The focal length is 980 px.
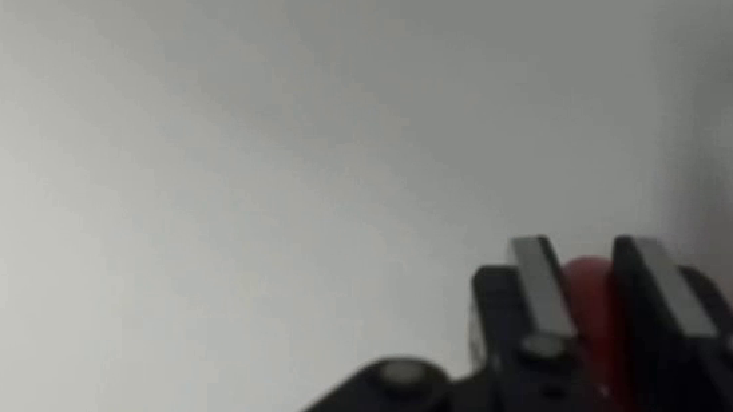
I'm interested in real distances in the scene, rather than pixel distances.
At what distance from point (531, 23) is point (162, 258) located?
11.2 cm

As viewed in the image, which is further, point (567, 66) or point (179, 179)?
point (179, 179)

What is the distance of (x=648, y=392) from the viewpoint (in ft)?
0.465

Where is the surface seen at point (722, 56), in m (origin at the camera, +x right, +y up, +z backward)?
(0.080, 0.034, -0.218)

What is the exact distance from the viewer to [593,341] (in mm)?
156

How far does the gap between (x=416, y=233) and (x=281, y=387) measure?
0.205 feet

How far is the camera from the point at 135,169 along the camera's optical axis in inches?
9.68

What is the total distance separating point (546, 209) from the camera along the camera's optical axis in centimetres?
24.0

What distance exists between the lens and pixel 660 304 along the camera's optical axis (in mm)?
143

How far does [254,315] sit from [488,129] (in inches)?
3.20

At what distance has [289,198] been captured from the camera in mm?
245

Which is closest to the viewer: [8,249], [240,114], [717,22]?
[717,22]

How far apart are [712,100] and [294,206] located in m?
0.103

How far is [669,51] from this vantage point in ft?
0.718

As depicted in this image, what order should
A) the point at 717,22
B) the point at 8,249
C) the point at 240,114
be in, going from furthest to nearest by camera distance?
the point at 8,249
the point at 240,114
the point at 717,22

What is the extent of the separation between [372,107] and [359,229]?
0.108 ft

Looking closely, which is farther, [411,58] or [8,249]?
[8,249]

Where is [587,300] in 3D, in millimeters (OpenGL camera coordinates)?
(38, -16, -166)

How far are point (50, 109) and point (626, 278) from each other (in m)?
0.149

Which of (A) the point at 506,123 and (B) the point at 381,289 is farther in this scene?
(B) the point at 381,289

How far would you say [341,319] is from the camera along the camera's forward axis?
10.25 inches

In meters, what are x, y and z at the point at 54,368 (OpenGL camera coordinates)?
(-0.087, -0.045, -0.277)

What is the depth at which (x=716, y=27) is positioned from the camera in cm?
21.5
